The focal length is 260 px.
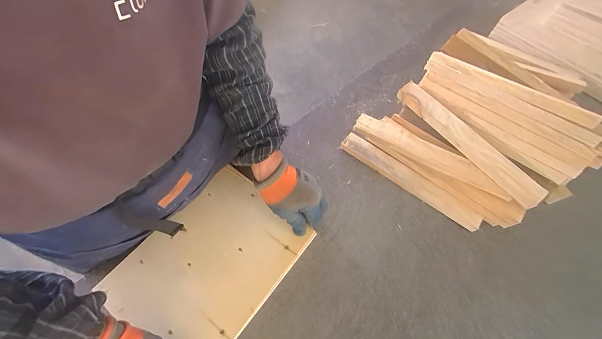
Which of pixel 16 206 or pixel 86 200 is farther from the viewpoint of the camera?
pixel 86 200

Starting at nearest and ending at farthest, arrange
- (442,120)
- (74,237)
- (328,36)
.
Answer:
(74,237)
(442,120)
(328,36)

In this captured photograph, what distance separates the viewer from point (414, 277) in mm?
455

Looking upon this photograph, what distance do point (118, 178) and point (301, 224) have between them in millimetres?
274

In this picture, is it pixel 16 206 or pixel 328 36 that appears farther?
pixel 328 36

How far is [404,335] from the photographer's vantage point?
1.367 ft

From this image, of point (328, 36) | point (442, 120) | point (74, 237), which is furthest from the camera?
point (328, 36)

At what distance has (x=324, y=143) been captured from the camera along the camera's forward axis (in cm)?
58.1

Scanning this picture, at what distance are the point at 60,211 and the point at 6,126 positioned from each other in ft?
0.362

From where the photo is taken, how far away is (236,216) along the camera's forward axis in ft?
1.577

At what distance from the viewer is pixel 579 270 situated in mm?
472

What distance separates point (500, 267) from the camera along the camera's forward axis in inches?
18.14

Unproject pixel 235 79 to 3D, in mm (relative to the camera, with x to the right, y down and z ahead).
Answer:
(-92, -127, 361)

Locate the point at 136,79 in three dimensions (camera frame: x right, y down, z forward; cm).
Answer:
(-14.2, -7.7, 22.1)

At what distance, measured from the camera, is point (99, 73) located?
191mm

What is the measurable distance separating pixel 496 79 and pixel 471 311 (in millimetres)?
422

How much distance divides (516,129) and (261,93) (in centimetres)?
45.3

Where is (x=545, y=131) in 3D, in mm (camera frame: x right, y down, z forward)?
(419, -65, 439)

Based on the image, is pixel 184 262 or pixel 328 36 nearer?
pixel 184 262

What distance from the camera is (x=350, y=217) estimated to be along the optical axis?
50.0 centimetres

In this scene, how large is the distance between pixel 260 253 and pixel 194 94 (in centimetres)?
28.0

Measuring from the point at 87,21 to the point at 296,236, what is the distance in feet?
1.260

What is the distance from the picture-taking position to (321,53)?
6.519 feet
